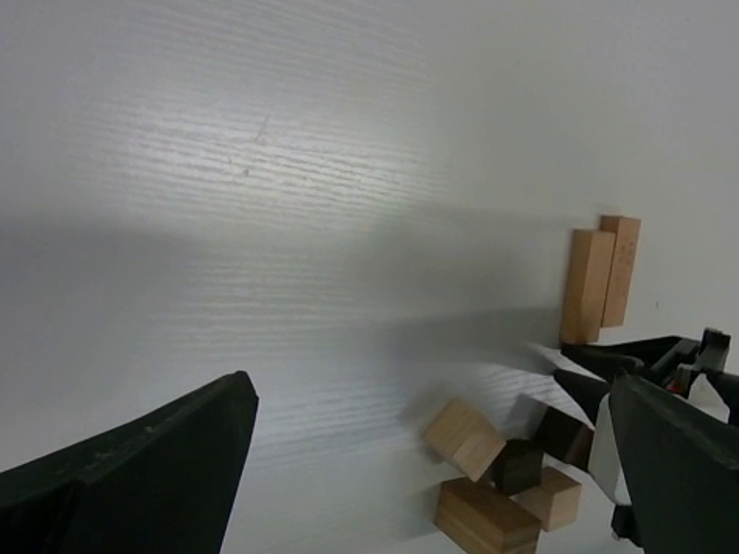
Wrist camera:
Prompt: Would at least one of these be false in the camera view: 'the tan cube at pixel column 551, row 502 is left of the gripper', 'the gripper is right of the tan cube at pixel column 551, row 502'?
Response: yes

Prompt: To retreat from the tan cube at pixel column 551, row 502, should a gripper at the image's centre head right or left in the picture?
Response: left

